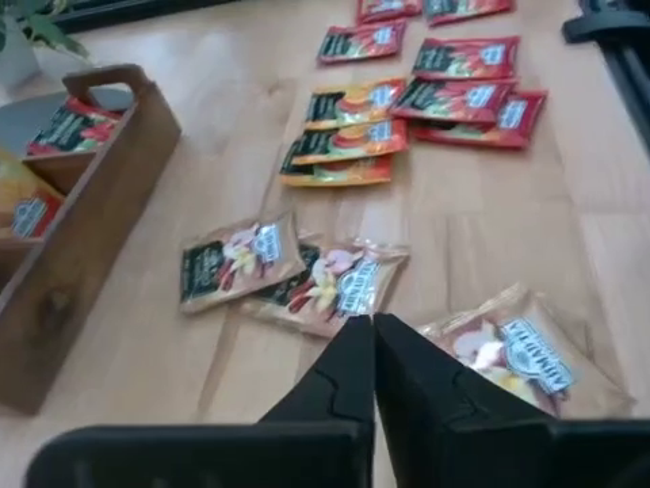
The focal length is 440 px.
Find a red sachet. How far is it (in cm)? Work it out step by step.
Pixel: (369, 41)
Edge pixels: (323, 45), (402, 38)
Apparent size = √((402 − 323)² + (45 − 38)²) = 79 px
Actual size ≈ 7.5 cm
Distance = focal length × actual size / apparent size = 440 × 7.5 / 79 = 41.8 cm
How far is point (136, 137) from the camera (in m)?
0.312
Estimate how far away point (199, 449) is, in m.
0.035
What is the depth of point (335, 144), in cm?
29.8
